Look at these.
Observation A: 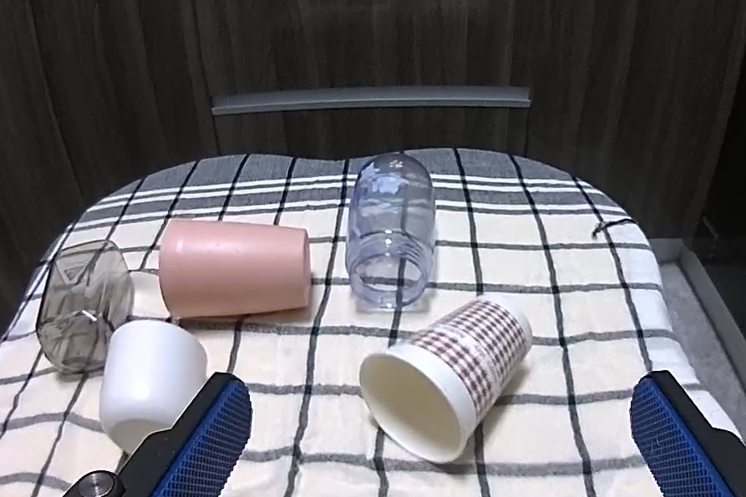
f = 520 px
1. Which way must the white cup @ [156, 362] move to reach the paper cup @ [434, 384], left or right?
right
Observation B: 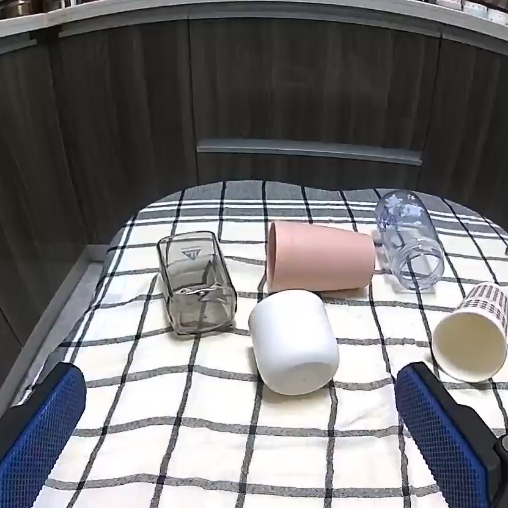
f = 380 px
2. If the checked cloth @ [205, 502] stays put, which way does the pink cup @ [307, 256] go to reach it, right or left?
left
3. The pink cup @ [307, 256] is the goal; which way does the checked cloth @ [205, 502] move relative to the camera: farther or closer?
farther
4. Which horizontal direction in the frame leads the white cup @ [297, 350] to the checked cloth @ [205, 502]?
left
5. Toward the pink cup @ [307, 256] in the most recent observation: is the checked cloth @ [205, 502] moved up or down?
up
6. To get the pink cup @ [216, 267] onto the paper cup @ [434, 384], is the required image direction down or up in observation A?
down
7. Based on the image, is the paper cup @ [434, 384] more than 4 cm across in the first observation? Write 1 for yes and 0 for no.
1
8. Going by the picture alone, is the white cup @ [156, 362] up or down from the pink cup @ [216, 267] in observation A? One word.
down
